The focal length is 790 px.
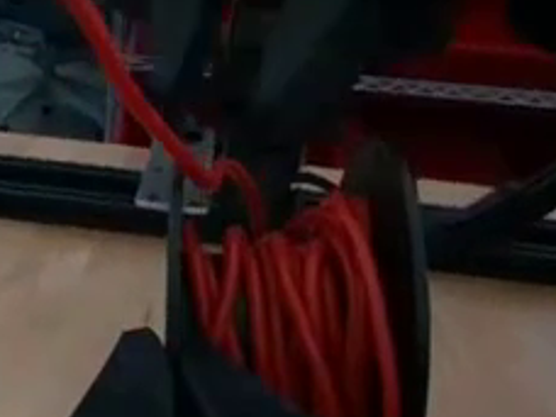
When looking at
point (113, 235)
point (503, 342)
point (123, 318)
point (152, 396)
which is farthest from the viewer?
point (113, 235)

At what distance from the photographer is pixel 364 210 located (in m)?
0.131

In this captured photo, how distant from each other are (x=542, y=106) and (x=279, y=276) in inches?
76.05

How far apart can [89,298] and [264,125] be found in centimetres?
33.7

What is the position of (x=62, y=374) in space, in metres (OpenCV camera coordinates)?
(-0.108, 0.083, 0.381)

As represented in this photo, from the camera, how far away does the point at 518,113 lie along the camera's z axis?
2.034 meters

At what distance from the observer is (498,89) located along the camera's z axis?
1931 mm

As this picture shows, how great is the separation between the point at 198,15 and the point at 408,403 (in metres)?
0.075

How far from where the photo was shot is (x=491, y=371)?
1.495ft

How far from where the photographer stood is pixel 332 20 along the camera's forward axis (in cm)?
14.7

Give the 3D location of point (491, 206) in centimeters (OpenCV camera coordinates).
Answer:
(13.6, -0.1, 55.9)

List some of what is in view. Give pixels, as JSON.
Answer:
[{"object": "thin red cord", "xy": [303, 318]}]

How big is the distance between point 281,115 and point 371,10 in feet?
0.115

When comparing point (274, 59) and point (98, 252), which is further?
point (98, 252)

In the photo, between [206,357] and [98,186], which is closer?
[206,357]

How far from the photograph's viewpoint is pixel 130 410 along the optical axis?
78 millimetres

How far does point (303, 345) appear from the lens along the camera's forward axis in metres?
0.120

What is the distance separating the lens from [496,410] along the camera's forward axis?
16.60 inches
